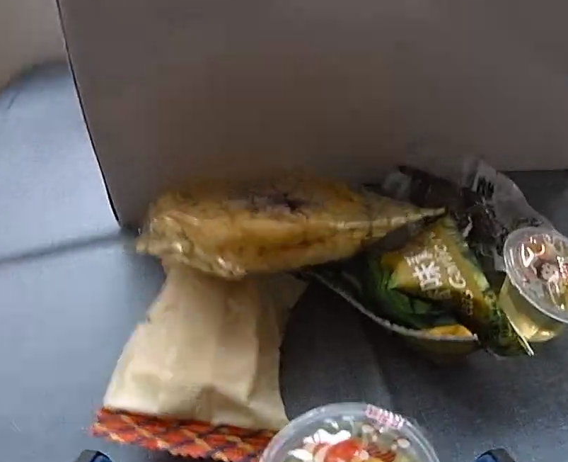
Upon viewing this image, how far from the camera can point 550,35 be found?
170 millimetres

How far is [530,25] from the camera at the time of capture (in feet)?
0.54

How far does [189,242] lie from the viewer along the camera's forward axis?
129mm

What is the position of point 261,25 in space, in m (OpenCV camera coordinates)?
(-0.008, -0.076, 0.147)

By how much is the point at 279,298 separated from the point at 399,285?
0.147ft

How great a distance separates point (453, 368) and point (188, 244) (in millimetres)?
101

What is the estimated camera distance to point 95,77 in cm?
14.2

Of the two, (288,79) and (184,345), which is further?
(288,79)

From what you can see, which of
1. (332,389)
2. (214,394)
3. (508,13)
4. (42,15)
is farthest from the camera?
(42,15)

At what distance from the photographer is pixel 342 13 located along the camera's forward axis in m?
0.15

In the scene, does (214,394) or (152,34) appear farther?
(152,34)

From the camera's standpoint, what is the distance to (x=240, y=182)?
0.562 ft

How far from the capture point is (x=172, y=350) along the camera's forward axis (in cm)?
12.6

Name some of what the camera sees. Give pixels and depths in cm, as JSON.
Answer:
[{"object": "beige packet", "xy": [206, 362], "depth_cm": 12.4}, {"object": "yellow packet", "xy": [276, 227], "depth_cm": 13.1}, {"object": "green bag", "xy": [436, 291], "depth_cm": 12.2}]

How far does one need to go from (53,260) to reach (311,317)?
0.393 ft

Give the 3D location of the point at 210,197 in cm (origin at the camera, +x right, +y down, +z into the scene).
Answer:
(-2.6, -1.3, 15.6)

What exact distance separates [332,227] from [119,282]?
9.3 centimetres

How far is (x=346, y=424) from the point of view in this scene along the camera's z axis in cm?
10.0
